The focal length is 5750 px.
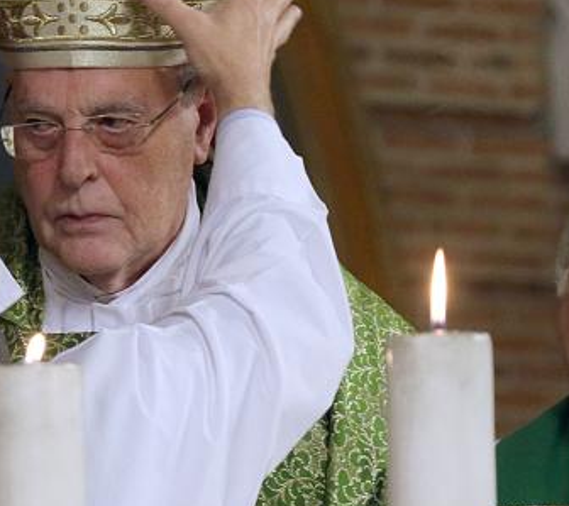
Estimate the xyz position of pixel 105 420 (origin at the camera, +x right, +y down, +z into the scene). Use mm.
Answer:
(-145, 136, 4661)

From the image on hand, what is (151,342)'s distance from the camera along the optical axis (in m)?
4.80

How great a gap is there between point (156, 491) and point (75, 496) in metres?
1.31

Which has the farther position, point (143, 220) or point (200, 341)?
point (143, 220)

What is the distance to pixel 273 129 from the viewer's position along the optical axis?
535 centimetres

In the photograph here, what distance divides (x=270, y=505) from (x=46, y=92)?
57 cm

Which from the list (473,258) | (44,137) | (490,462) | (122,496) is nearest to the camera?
(490,462)

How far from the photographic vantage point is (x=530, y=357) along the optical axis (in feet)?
58.8

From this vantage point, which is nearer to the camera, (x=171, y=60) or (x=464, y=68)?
(x=171, y=60)

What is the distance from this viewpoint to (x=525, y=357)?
17.9m

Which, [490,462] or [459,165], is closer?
[490,462]

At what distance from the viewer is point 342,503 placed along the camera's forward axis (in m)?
6.61

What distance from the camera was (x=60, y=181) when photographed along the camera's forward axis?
6670mm

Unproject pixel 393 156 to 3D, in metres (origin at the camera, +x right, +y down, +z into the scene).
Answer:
(0.34, -0.30, 17.73)

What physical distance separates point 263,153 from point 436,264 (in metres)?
1.44

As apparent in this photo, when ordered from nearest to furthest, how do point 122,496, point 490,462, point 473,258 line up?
point 490,462 < point 122,496 < point 473,258

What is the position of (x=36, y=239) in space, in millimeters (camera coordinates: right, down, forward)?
(-300, -16, 6964)

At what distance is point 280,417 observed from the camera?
5.01m

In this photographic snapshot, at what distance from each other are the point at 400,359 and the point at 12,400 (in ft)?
0.81

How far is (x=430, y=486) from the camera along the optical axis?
11.1 feet

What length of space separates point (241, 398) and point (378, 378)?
1.97m

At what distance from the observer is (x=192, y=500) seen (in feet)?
15.6

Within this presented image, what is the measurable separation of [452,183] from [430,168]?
0.09 meters
